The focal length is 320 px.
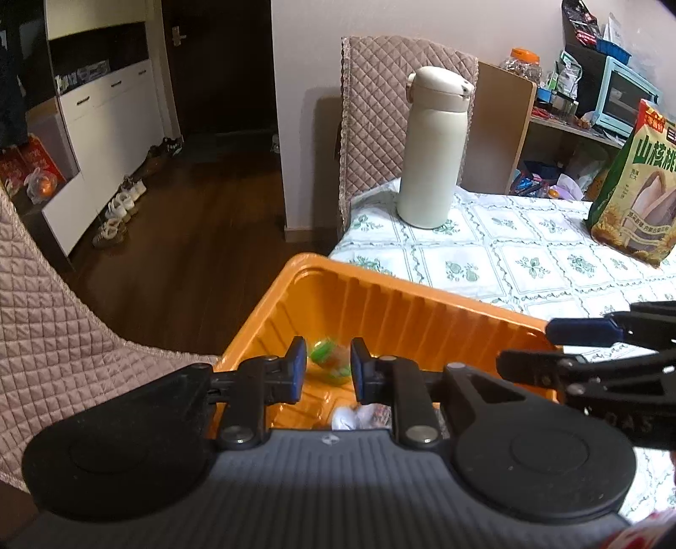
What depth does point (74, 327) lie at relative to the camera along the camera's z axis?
45.6cm

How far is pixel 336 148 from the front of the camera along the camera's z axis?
44.96 inches

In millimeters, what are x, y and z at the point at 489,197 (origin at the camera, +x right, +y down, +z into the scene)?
(244, -107, 431)

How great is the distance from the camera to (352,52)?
2.453ft

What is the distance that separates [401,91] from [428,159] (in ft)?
2.201

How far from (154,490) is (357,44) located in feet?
3.203

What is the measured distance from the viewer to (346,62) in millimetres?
764

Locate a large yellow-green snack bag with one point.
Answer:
(638, 186)

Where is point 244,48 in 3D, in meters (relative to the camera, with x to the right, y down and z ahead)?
(-0.688, -1.760, 2.019)

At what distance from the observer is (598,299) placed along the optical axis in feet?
0.922

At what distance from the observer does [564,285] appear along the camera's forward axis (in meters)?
0.299

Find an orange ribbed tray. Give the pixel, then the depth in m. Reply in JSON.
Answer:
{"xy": [423, 313], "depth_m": 0.214}

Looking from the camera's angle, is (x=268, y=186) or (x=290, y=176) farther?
(x=268, y=186)

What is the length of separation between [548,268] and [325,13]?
3.401 ft

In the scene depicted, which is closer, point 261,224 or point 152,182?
point 261,224

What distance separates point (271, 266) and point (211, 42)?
2070mm

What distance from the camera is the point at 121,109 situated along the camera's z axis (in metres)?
1.632

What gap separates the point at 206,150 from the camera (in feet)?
7.722

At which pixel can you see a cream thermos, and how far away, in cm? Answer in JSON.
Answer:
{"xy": [433, 148], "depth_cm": 30.0}

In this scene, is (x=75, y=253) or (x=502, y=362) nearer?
(x=502, y=362)

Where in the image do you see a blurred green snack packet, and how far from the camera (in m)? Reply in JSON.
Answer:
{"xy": [328, 359], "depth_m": 0.229}
